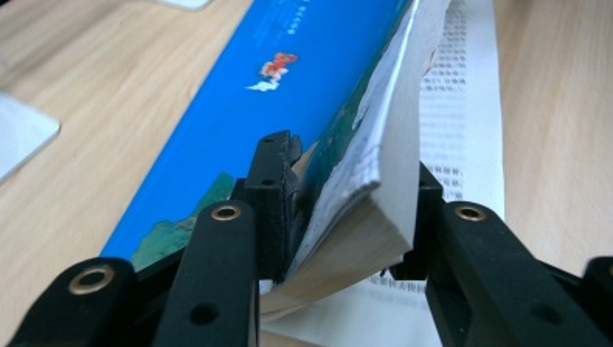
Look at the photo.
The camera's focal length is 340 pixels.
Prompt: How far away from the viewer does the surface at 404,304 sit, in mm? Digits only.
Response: 149

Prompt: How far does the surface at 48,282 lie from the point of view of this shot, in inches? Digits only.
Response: 6.9

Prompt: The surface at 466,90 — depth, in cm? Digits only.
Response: 21.2

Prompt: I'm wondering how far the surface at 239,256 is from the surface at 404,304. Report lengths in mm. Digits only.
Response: 110

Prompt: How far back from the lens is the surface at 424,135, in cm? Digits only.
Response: 19.7

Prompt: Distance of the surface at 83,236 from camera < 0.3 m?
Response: Yep.

